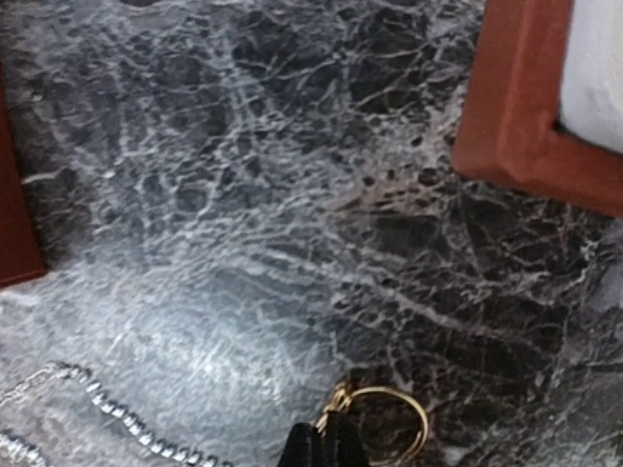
### In the actual world, point (339, 404) is how far from point (409, 136) (m)? Round it.
0.06 m

### Is point (92, 319) out past 0.2 m from the camera? (Y/N)
N

### Checking: how far is point (410, 237) from my camera right now (m)? Round it.
0.10 m

### checking depth order, point (52, 247) or point (409, 136) nearer the camera?
point (409, 136)

### distance point (410, 237) and point (52, 247)
In m, please. Round it.
0.09 m

